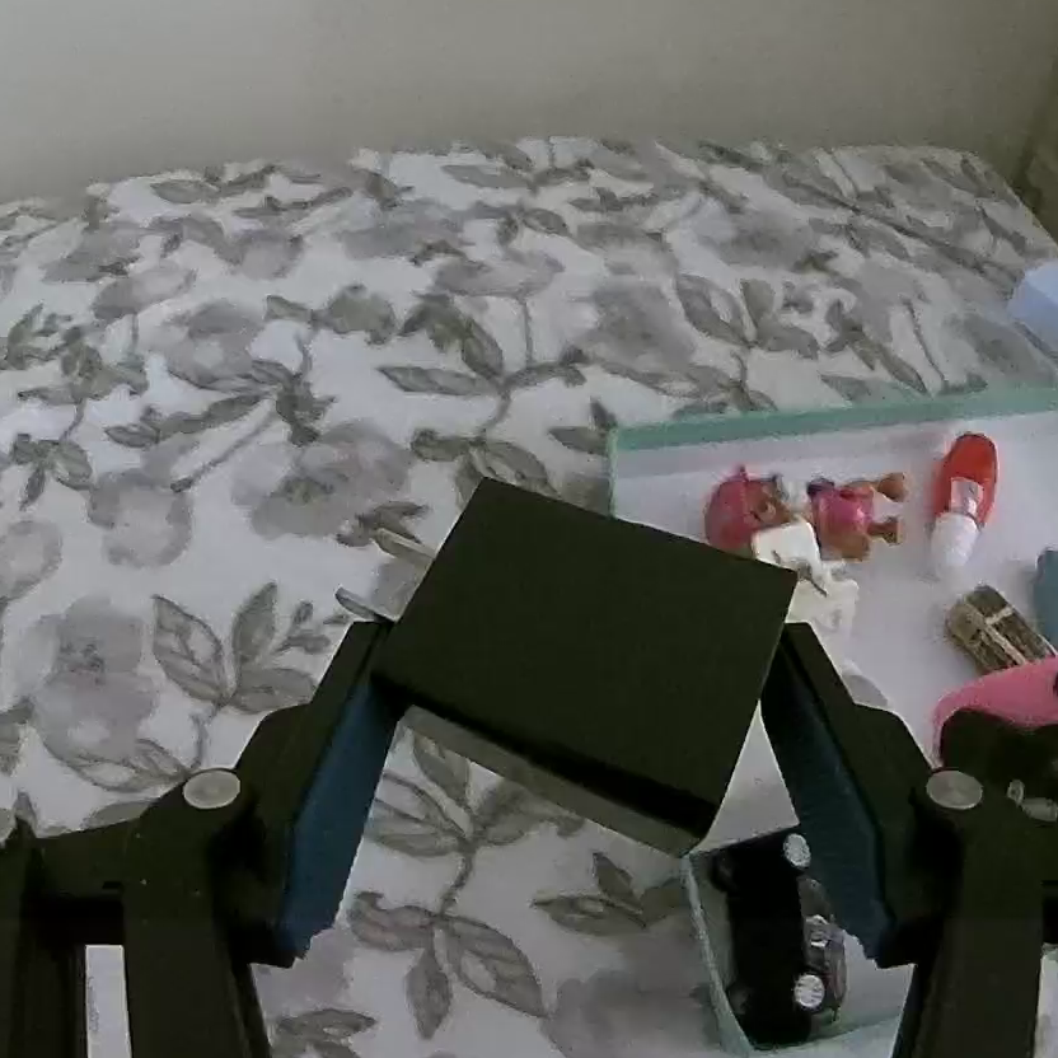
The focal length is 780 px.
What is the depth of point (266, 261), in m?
0.424
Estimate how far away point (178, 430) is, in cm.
33.9
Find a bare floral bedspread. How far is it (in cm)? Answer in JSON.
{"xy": [8, 505], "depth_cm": 30.4}
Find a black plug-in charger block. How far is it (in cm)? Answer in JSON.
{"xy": [594, 659], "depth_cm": 10.6}
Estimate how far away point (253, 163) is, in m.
0.499
